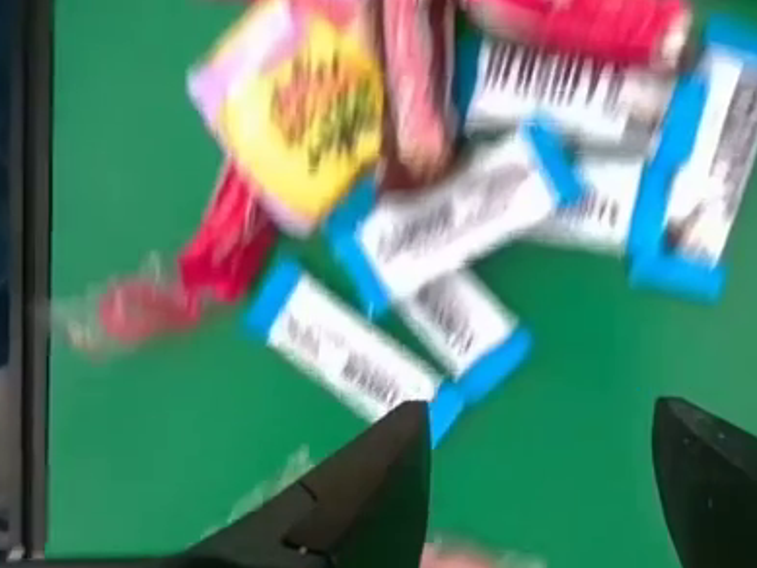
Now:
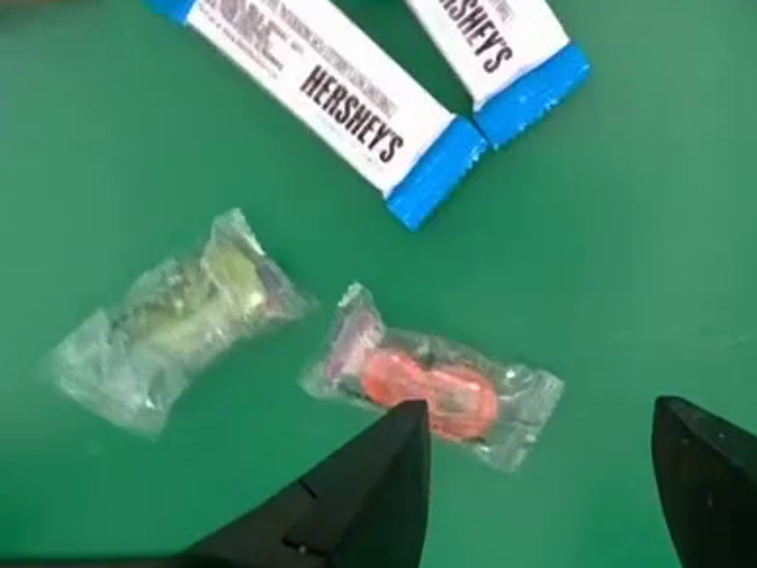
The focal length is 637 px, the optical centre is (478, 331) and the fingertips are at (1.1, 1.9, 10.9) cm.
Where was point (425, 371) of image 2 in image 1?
[440, 559]
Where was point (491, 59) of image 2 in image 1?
[461, 347]
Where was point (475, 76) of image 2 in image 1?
[452, 359]
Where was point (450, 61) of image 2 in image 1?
[435, 351]
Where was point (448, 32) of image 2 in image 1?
[432, 333]
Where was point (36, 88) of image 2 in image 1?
[176, 387]
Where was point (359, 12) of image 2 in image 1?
[374, 324]
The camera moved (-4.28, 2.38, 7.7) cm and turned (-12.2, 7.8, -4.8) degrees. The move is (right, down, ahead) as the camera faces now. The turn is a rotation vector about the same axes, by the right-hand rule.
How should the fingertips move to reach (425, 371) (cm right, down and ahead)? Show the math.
Same point in image 1: (440, 559)
Lens distortion: small
Without the rotation = (440, 559) rotated by (12.2, -7.8, 4.8) degrees = (343, 410)
Disparity in x = 343 - 425 = -82 px
Pixels from centre = 343 - 478 = -135 px
Depth = (focal length · move right - pixels from centre · move ahead) / disparity = (637 · (-4.28) - (-135) · 7.7) / (-82) = (-2726.36 - (-1039.5)) / (-82) = -1686.86 / (-82) = 20.6 cm
Right of the camera = (x - centre x) · depth / focal length = (425 - 478) · 20.6 / 637 = -1.7 cm
Down from the camera = (y - centre y) · depth / focal length = (371 - 331) · 20.6 / 637 = 1.3 cm
From the fingertips = (right, down, depth) - fingertips = (-1.7, 1.3, 20.6) - (1.1, 1.9, 10.9) = (-2.8, -0.6, 9.7) cm
Would closing now pinch that exact spot? no
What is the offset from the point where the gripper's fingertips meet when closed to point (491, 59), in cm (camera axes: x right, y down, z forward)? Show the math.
Same point in image 1: (461, 347)
Lens distortion: small
Without the rotation = (461, 347) rotated by (12.2, -7.8, 4.8) degrees = (377, 204)
Disparity in y = 204 - 59 = 145 px
Pixels from centre = 204 - 331 = -127 px
Depth = (focal length · move down - pixels from centre · move ahead) / disparity = (637 · 2.38 - (-127) · 7.7) / 145 = (1516.06 - (-977.9)) / 145 = 2493.96 / 145 = 17.2 cm
Right of the camera = (x - centre x) · depth / focal length = (491 - 478) · 17.2 / 637 = 0.4 cm
Down from the camera = (y - centre y) · depth / focal length = (59 - 331) · 17.2 / 637 = -7.3 cm
From the fingertips = (right, down, depth) - fingertips = (0.4, -7.3, 17.2) - (1.1, 1.9, 10.9) = (-0.7, -9.2, 6.3) cm
Would closing now pinch that exact spot? no
